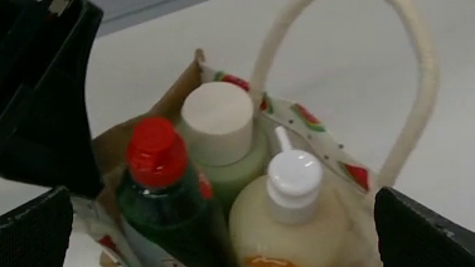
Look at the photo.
- How far apart sideways are the gripper tips and the pale cylinder at <219, 136>, and in what direction?
- left: 0.2 in
- How far must I push the gripper forward so the fingertips line up with the pale cylinder at <219, 136>?
- roughly 4.6 in
- What is the depth gap between the gripper fingertips and the dark green bottle at <165, 236>, along the approach direction only?
- roughly 2.0 in
- Estimate how much forward motion is left before the fingertips draw even with the cream pump bottle at <287, 261>.
- roughly 1.9 in
- Could you work out how far sideways the hand needs to shift to line up with the cream pump bottle at <287, 261>?
- right: 1.4 in
